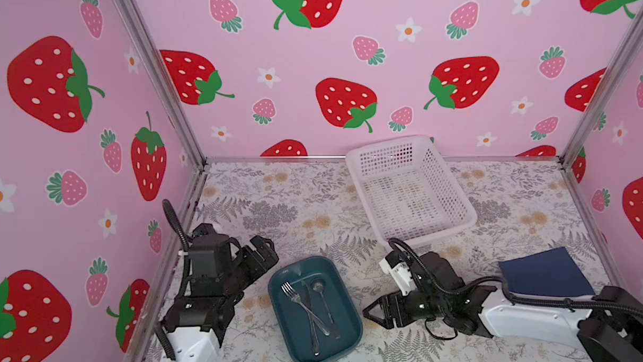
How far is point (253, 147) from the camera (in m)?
1.243
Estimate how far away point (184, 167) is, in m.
1.210
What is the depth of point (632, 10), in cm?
92.3
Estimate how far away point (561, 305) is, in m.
0.530
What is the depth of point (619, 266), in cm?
104.7
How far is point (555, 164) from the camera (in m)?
1.256
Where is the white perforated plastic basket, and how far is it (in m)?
(410, 196), 1.138 m
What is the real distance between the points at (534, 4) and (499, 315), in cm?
73.7
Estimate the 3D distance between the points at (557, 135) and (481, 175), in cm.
27.4
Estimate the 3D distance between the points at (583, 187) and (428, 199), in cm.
50.9
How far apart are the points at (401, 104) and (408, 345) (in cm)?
66.0
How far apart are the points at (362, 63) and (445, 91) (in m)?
0.250
